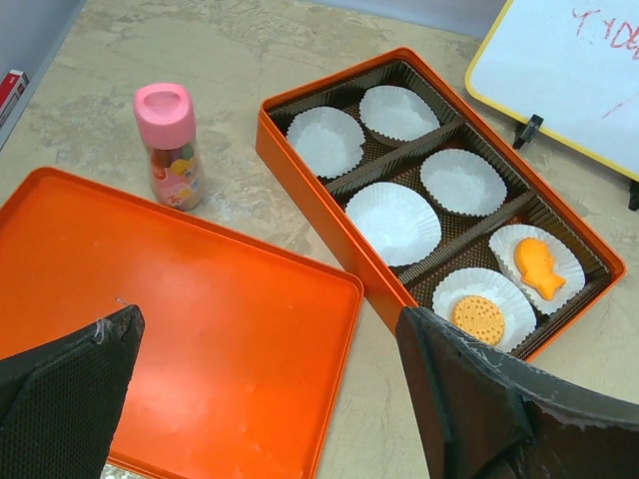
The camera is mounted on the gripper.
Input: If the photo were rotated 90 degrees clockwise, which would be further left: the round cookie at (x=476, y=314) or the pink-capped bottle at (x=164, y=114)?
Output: the round cookie
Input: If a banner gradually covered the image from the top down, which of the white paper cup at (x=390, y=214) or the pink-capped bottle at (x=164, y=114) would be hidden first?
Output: the pink-capped bottle
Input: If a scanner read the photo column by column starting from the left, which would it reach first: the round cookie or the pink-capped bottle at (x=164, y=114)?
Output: the pink-capped bottle
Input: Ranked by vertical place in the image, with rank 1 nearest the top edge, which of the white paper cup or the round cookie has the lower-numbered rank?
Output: the white paper cup
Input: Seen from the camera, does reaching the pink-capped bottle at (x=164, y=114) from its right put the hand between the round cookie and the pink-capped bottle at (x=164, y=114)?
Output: yes
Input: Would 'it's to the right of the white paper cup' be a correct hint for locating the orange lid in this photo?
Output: no
